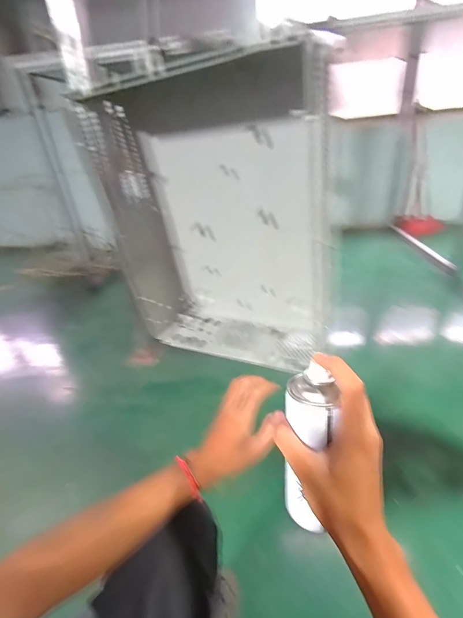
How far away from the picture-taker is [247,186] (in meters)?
0.498

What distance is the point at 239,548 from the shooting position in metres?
0.851

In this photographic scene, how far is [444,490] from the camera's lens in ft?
3.284

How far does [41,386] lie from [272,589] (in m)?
1.354

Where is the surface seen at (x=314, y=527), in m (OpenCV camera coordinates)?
(0.089, 0.233, 0.345)

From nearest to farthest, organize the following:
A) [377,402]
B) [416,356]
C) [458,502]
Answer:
[458,502] → [377,402] → [416,356]

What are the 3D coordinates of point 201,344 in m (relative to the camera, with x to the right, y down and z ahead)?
(-0.058, 0.068, 0.621)

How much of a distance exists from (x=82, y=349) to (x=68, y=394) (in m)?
0.378

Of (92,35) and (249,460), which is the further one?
(92,35)

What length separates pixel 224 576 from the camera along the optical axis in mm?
768

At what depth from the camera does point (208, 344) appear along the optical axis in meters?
0.613

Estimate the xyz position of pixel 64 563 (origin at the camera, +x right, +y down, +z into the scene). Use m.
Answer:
(-0.193, 0.294, 0.372)

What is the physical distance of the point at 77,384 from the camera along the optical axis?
5.377 ft

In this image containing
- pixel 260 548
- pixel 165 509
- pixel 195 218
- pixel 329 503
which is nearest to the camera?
pixel 329 503

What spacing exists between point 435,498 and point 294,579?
20.85 inches

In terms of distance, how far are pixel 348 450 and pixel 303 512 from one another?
0.397 feet

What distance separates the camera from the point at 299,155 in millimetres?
471

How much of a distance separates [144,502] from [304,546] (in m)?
0.596

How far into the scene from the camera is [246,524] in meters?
0.879

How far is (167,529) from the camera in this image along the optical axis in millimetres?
447

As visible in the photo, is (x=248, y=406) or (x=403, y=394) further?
(x=403, y=394)

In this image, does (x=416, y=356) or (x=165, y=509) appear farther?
(x=416, y=356)

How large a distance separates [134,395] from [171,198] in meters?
1.164
